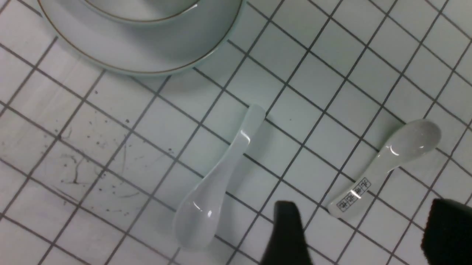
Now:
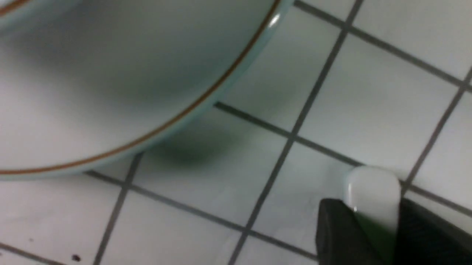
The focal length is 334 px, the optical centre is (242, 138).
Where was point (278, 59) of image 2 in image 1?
[223, 59]
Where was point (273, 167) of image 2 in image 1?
[214, 99]
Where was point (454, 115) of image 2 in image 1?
[283, 93]
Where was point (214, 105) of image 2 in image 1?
[197, 70]
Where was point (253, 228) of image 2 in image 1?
[202, 123]
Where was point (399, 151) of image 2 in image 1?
[262, 103]
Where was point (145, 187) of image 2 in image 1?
[163, 97]
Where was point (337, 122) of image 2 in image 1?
[240, 87]
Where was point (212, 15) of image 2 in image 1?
[203, 38]
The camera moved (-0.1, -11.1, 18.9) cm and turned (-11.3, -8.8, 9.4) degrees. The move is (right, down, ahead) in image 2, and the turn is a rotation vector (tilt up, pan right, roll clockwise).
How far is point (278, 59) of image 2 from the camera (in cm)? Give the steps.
Match in image 1: (223, 59)
Lens distortion: small
Corrected for the turn = (223, 59) rotated by (11.3, 8.8, -9.4) degrees = (256, -15)
Parallax in y = -15 - 59 = -74 px
Pixels from centre = -15 - 138 = -153 px
Depth = (focal length · move down - pixels from centre · move ahead) / parallax = (334 · (-11.1) - (-153) · 18.9) / (-74) = (-3707.4 - (-2891.7)) / (-74) = -815.7 / (-74) = 11.0 cm
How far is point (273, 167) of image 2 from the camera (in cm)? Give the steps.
Match in image 1: (214, 99)
Lens distortion: small
Corrected for the turn = (214, 99) rotated by (11.3, 8.8, -9.4) degrees = (253, 31)
Parallax in y = 31 - 167 = -136 px
Pixels from centre = 31 - 138 = -107 px
Depth = (focal length · move down - pixels from centre · move ahead) / parallax = (334 · (-11.1) - (-107) · 18.9) / (-136) = (-3707.4 - (-2022.3)) / (-136) = -1685.1 / (-136) = 12.4 cm
